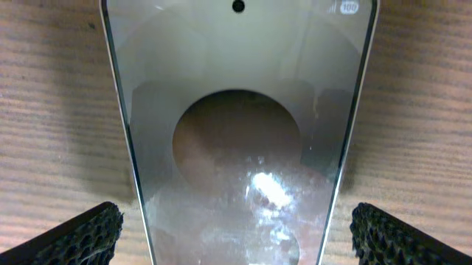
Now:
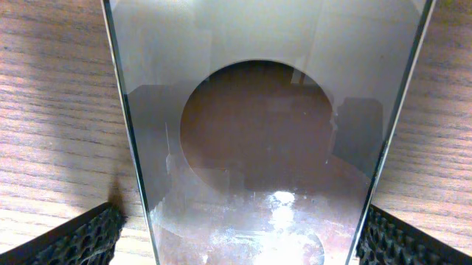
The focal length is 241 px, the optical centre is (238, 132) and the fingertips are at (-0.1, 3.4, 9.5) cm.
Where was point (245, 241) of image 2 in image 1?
[230, 238]
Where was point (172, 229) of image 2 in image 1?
[166, 230]
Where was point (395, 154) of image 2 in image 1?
[355, 160]
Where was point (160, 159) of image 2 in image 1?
[157, 170]
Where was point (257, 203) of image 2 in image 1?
[239, 206]
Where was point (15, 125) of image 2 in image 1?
[29, 142]
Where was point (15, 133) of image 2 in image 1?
[28, 149]
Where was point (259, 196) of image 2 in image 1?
[240, 200]
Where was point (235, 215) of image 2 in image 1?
[221, 217]
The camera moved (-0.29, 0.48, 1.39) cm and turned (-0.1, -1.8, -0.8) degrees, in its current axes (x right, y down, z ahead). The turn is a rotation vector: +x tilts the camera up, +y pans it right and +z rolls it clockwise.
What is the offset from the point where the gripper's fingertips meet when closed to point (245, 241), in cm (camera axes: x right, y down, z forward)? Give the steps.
Same point in image 1: (230, 238)
Lens distortion: small
Without the rotation = (230, 238) rotated by (0.1, 1.8, 0.8) degrees = (236, 237)
Disparity in x = 236 − 245 = -9 px, too small to triangulate
Depth ≈ 8.8 cm
Right of the camera = (x − centre x) × depth ÷ focal length = (245 − 238) × 8.8 ÷ 241 = 0.3 cm
Down from the camera = (y − centre y) × depth ÷ focal length = (241 − 132) × 8.8 ÷ 241 = 4.0 cm
From the fingertips = (right, down, depth) − fingertips = (0.3, 4.0, 8.8) − (-0.1, 3.4, 9.5) = (0.4, 0.6, -0.7) cm
Would the fingertips close on that exact spot? yes
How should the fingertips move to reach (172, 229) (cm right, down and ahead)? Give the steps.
Same point in image 1: (166, 230)
Lens distortion: small
Without the rotation = (166, 230) rotated by (0.1, 1.8, 0.8) degrees = (173, 228)
Disparity in x = 173 − 172 = 1 px, too small to triangulate
Depth ≈ 8.8 cm
Right of the camera = (x − centre x) × depth ÷ focal length = (172 − 238) × 8.8 ÷ 241 = -2.4 cm
Down from the camera = (y − centre y) × depth ÷ focal length = (229 − 132) × 8.8 ÷ 241 = 3.5 cm
From the fingertips = (right, down, depth) − fingertips = (-2.4, 3.5, 8.8) − (-0.1, 3.4, 9.5) = (-2.3, 0.1, -0.7) cm
Would the fingertips close on that exact spot? maybe
